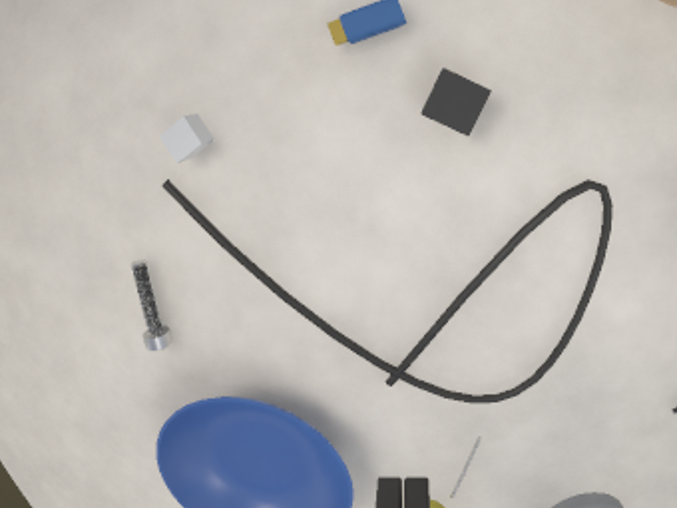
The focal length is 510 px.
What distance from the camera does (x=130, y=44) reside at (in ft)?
1.05

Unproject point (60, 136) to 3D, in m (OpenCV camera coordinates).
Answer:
(-0.215, -0.094, 0.350)

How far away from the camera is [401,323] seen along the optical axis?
35.7 cm

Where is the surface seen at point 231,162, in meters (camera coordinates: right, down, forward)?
(-0.072, -0.062, 0.338)

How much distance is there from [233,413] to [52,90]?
294 mm

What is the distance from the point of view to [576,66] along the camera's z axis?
28.3cm

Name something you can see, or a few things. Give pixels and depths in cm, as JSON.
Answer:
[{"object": "bolt", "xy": [156, 327], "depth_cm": 37.2}, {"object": "bowl", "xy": [253, 473], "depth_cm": 42.1}, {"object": "block", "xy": [456, 102], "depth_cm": 27.5}, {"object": "plug", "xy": [367, 20], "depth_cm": 28.0}]

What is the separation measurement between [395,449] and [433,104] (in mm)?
271

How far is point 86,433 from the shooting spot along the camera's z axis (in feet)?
1.46

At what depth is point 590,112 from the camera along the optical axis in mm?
290

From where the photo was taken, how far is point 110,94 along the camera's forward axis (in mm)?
335

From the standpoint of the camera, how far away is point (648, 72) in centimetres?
27.4

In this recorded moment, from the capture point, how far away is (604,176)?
30.1 cm
